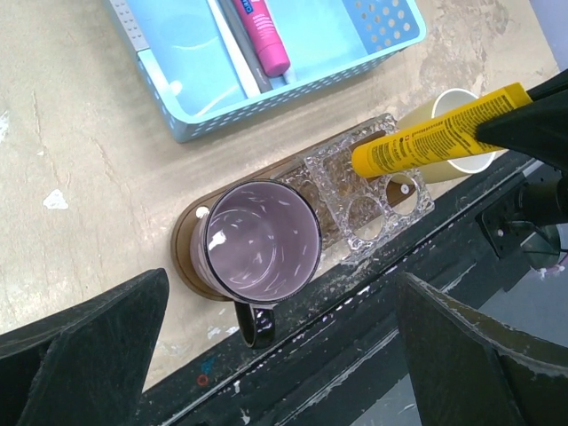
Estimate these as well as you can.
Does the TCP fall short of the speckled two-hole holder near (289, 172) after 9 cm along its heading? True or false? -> true
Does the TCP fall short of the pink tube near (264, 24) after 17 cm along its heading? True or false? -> true
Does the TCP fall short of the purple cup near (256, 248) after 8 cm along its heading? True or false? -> true
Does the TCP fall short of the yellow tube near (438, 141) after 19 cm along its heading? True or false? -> false
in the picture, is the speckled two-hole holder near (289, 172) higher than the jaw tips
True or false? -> true
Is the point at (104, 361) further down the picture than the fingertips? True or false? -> true
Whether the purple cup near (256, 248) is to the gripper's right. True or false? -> false
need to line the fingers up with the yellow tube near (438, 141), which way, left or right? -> right
